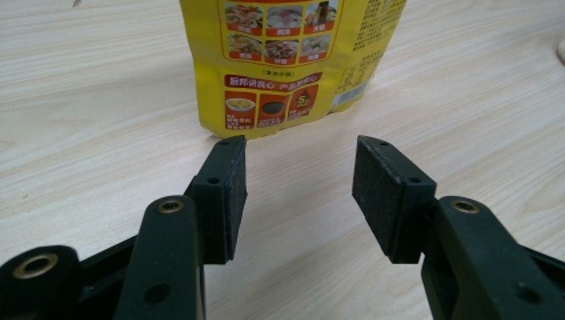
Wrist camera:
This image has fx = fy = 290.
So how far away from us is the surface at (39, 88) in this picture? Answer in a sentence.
I'd estimate 7.5 inches.
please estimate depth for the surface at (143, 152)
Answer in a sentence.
I'd estimate 6.7 inches.
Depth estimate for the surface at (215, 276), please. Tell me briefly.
About 5.5 inches.
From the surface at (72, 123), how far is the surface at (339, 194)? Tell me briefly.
About 6.6 inches, straight-line.
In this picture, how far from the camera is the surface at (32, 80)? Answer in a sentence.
The depth is 7.6 inches.
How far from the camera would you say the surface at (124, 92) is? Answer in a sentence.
It's 7.7 inches away.
